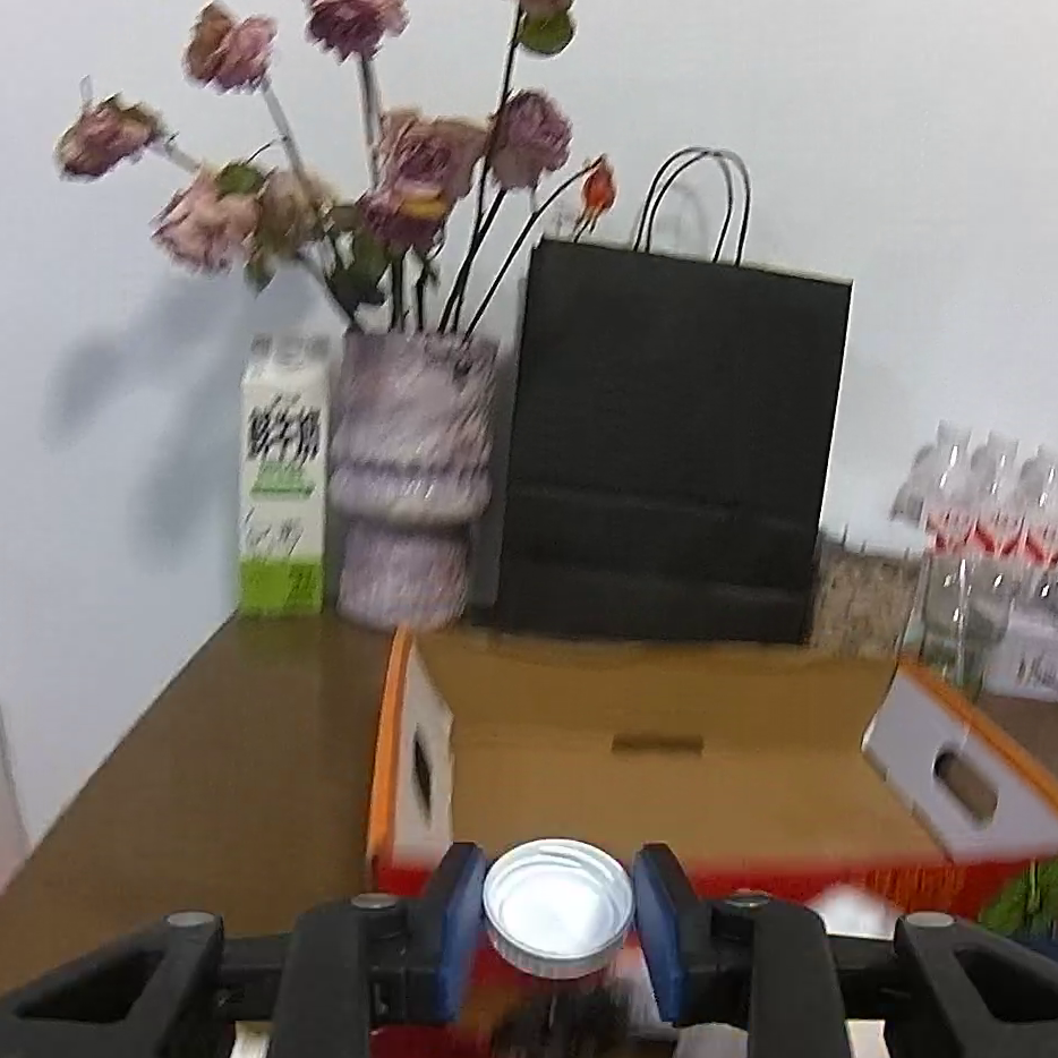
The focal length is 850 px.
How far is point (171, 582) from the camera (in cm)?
79.0
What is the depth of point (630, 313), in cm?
61.9
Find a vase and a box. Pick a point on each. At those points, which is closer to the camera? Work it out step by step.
Vase: at (414, 397), depth ~ 61.6 cm
Box: at (792, 775), depth ~ 51.8 cm
Comparison: 51.8 < 61.6
Closer to the camera: box
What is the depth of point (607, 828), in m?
0.448
